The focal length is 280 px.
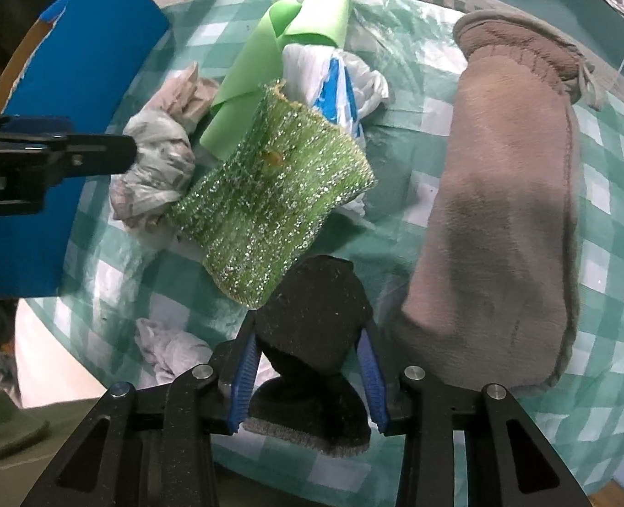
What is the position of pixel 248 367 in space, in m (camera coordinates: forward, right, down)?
(0.085, -0.020, 0.037)

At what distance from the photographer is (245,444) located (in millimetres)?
140

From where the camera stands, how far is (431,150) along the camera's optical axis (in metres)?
0.13

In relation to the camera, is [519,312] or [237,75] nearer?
[519,312]

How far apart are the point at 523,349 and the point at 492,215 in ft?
0.19

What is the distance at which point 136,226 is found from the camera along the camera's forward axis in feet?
0.45

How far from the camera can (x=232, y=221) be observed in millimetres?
117

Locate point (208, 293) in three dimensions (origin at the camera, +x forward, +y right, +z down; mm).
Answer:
(150, -58, 23)

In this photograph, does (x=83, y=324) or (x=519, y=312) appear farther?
(x=83, y=324)

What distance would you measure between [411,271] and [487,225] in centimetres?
5.2

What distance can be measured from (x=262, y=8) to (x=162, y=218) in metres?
0.18

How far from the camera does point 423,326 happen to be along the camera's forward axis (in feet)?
0.35

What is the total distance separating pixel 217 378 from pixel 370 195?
108mm

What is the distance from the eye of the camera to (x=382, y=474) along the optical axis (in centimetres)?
12.4

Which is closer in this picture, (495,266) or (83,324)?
(495,266)

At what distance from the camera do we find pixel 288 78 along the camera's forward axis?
0.10 m

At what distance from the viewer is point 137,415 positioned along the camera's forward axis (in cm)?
5.7

